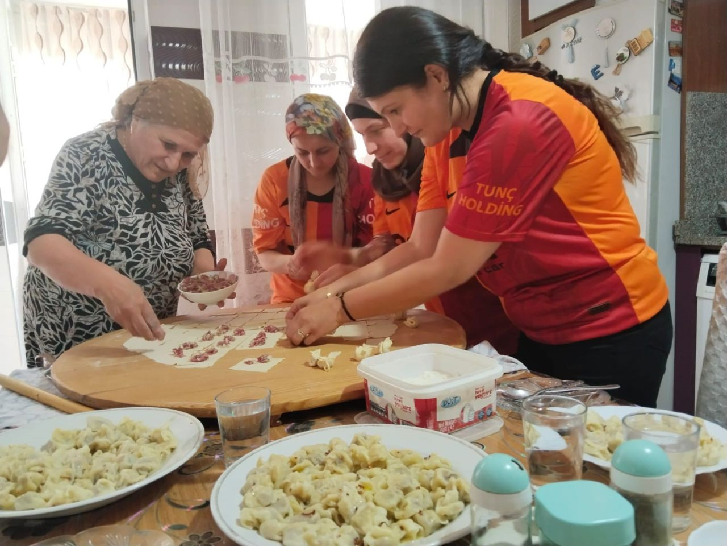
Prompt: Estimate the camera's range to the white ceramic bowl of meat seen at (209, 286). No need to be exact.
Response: About 1.84 metres.

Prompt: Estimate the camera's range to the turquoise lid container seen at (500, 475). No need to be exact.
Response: About 0.71 metres.

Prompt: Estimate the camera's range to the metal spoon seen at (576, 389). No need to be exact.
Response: About 1.12 metres.

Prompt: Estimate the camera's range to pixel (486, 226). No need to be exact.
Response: About 1.25 metres.

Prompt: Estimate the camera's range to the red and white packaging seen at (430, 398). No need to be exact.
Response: About 1.00 metres.

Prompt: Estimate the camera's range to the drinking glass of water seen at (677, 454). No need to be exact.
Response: About 0.78 metres.

